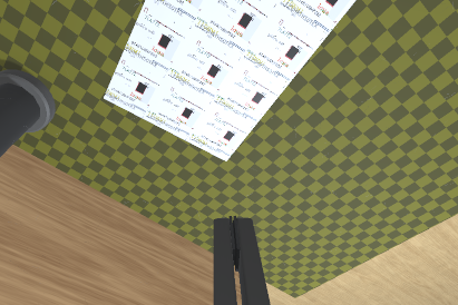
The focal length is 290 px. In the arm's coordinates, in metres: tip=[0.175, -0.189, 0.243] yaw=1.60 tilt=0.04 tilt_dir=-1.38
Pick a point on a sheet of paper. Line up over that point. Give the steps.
Sheet of paper: pixel (231, 17)
Going straight down, the gripper lands at: (222, 47)
Error right in the image ≈ 0.010 m
Error up in the image ≈ 0.036 m
Image right, in the arm's axes = (cos(yaw), sin(yaw)) = (cos(1.60), sin(1.60)) = (-0.029, 1.000)
Image up, in the arm's axes = (-sin(yaw), cos(yaw)) = (-1.000, -0.029)
Move = error right × image right + error up × image up = 0.010 × (-0.029, 1.000) + 0.036 × (-1.000, -0.029) = (-0.036, 0.009) m
Goal = tip + move = (0.175, -0.189) + (-0.036, 0.009) = (0.139, -0.180) m
Length of the move = √((-0.036)² + 0.009²) = 0.037 m
Already lined up (within 0.02 m)? 0.037 ≥ 0.02, so no
